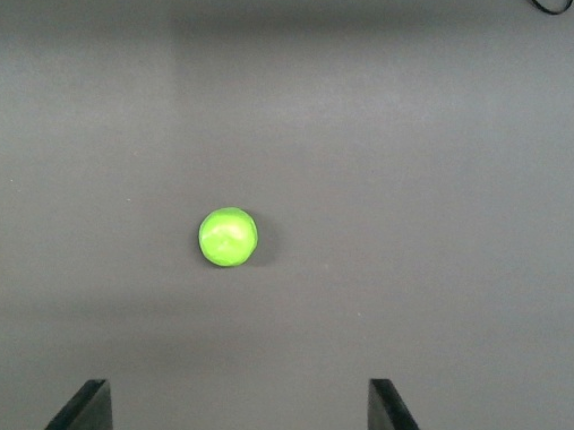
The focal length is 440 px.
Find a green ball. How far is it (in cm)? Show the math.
Pixel: (228, 232)
Endpoints: (228, 207), (228, 266)
Span in the image = 266 − 207 = 59 px
Real span ≈ 7.5 cm
Distance = focal length × real span / span in the image = 440 × 7.5 / 59 = 55.9 cm
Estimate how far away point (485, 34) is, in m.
0.57
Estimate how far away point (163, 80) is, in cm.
58.3
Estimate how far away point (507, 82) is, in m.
0.58
